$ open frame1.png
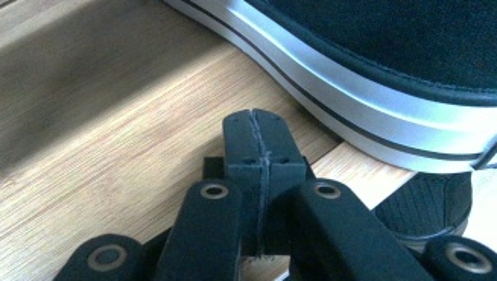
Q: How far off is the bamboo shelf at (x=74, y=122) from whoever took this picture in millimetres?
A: 133 mm.
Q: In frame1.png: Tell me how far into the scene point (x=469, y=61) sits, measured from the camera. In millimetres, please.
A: 81 mm.
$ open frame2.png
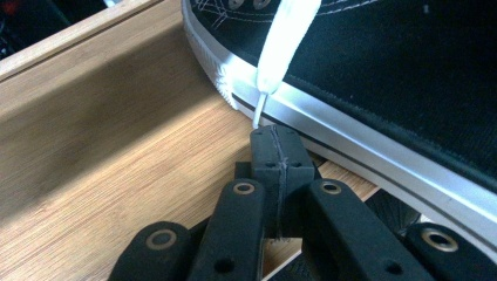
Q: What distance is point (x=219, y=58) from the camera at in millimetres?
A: 117 mm.
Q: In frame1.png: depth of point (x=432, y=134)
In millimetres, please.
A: 91 mm.
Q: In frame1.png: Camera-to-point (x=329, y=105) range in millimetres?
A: 108 mm.
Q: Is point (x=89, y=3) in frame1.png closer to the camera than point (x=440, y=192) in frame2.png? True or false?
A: False.
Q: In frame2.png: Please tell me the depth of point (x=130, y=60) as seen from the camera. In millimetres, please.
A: 172 mm.
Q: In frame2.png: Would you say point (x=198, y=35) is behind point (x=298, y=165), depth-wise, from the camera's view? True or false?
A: True.
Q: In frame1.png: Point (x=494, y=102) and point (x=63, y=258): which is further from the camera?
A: Point (x=63, y=258).
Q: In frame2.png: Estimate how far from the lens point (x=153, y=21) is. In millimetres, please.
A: 193 mm.
